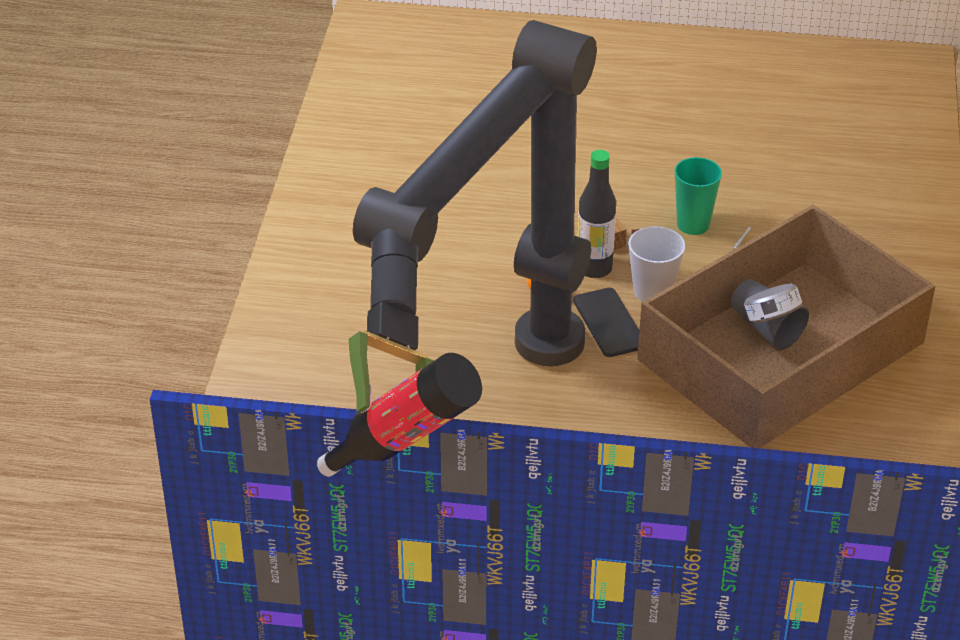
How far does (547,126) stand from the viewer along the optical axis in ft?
9.544

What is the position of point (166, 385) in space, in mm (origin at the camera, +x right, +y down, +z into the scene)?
(-648, 135, 4226)

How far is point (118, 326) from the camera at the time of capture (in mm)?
4361

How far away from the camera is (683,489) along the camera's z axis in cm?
285.5

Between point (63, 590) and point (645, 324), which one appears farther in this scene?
point (63, 590)

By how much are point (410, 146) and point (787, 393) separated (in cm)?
92.7

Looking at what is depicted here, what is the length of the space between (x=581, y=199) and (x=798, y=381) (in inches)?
19.18

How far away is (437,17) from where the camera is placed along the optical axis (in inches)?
154.91

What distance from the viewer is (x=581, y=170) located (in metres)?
3.580

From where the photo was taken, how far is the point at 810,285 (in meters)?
3.348

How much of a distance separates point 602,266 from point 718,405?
37.2 centimetres

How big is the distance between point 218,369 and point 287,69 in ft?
6.535

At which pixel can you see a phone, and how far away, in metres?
(608, 321), 3.274 metres

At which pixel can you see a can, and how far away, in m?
(773, 303), 3.111 m

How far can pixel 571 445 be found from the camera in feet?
9.274

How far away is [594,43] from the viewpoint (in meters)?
2.856

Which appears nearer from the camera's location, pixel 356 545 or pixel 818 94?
pixel 356 545

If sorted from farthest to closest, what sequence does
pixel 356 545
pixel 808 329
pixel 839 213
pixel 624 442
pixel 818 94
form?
pixel 818 94 → pixel 839 213 → pixel 808 329 → pixel 356 545 → pixel 624 442

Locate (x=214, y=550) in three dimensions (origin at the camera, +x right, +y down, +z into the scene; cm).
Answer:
(-40.0, 34.7, 307.8)
